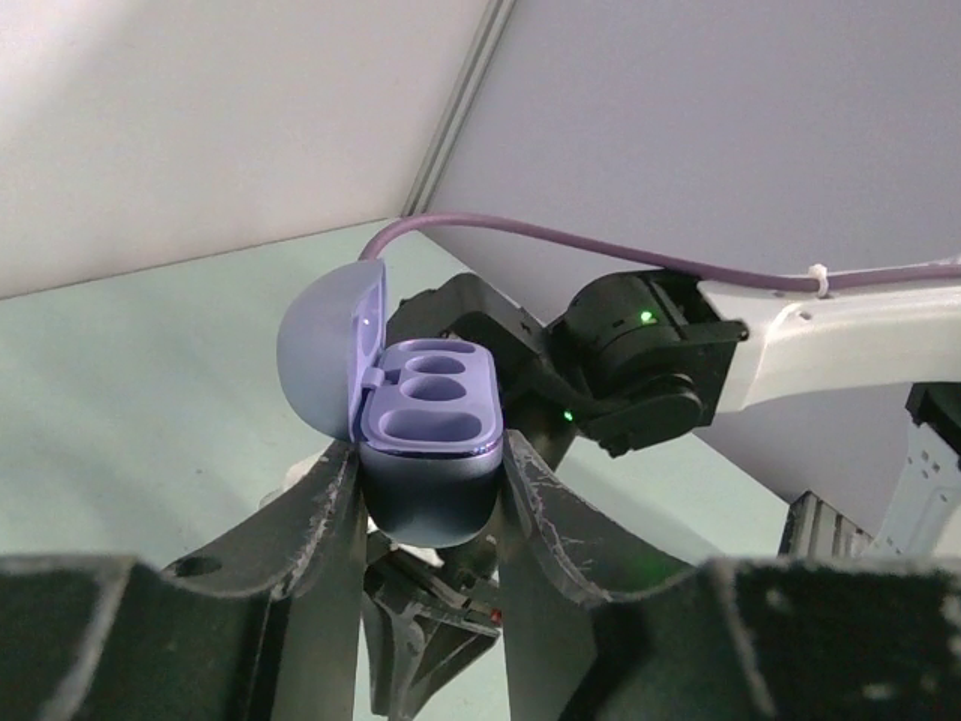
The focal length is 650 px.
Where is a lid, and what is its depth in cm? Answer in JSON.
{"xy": [331, 334], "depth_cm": 12.4}
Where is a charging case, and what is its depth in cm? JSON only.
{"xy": [401, 398], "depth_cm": 12.4}
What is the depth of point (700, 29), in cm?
79.0
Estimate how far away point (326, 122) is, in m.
0.78
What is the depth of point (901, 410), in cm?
79.8
